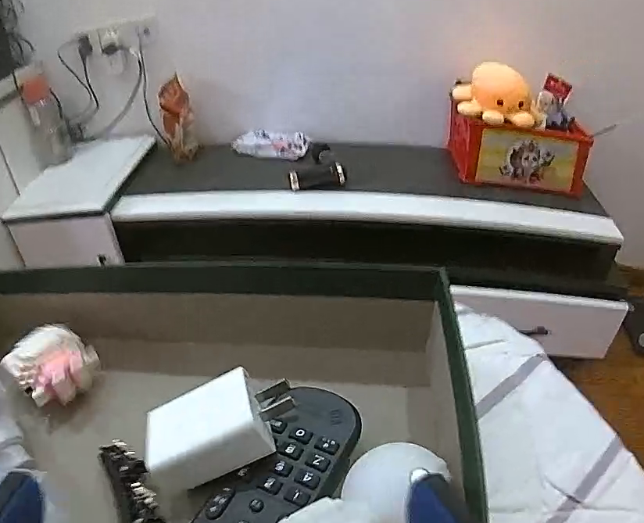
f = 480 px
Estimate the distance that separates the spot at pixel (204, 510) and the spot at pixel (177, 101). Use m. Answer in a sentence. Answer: The spot at pixel (204, 510) and the spot at pixel (177, 101) sit about 1.130 meters from each other.
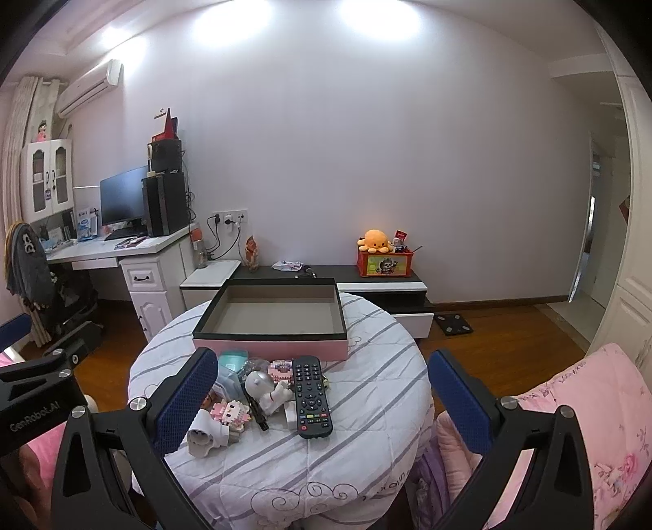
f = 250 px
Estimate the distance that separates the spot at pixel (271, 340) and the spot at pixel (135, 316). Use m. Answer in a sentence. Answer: The spot at pixel (271, 340) and the spot at pixel (135, 316) sit about 2.030 meters from each other.
